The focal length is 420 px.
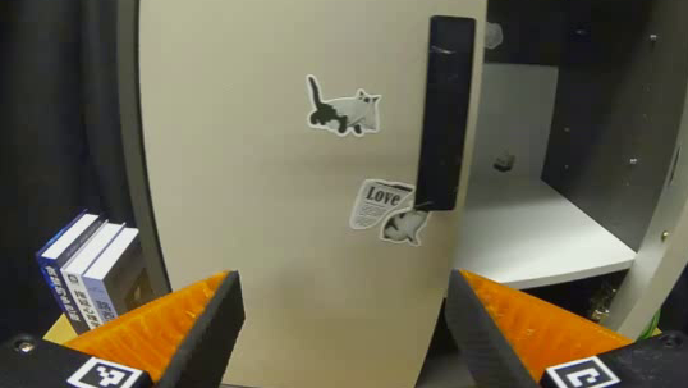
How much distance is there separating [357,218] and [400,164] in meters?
0.060

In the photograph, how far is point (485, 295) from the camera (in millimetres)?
135

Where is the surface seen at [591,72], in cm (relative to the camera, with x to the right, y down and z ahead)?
(34.8, -17.1, 47.0)

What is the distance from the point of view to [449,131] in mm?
251

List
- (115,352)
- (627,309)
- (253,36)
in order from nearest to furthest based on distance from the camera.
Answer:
(115,352) → (253,36) → (627,309)

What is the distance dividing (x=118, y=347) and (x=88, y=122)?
88.6 cm

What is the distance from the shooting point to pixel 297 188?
305 millimetres

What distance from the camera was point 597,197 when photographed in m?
0.487

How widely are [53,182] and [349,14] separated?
33.28 inches

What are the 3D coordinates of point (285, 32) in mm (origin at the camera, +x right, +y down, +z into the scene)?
(-40, -120, 249)

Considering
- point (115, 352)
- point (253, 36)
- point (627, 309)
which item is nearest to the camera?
point (115, 352)

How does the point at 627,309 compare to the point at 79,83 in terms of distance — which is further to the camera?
the point at 79,83

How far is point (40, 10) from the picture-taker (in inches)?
24.55

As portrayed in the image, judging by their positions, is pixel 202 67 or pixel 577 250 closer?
pixel 202 67

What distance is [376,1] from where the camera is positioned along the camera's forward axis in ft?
0.791

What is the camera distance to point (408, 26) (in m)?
0.249

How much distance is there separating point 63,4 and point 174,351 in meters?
0.907

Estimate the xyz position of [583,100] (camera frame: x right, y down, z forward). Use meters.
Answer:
(0.344, -0.132, 0.498)

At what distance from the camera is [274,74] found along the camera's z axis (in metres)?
0.263

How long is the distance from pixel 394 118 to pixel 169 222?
0.204m

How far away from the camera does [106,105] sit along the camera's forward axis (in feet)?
2.547

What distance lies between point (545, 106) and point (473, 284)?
0.552 meters

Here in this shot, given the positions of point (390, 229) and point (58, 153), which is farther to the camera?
point (58, 153)
